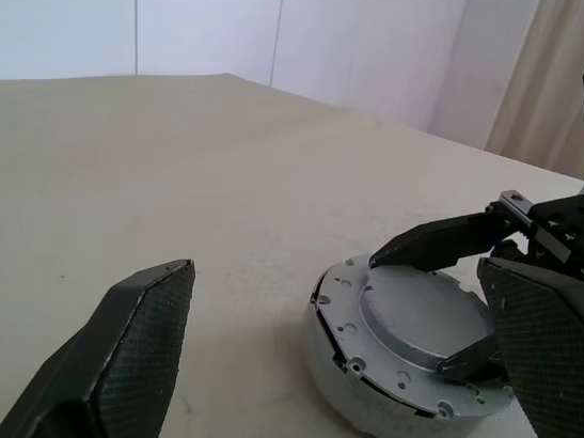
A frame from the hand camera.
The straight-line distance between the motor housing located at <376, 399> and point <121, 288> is 11.2cm.
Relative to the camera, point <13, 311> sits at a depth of 19.1cm.
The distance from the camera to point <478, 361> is 15.4cm.
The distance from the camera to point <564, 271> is 17.1cm.
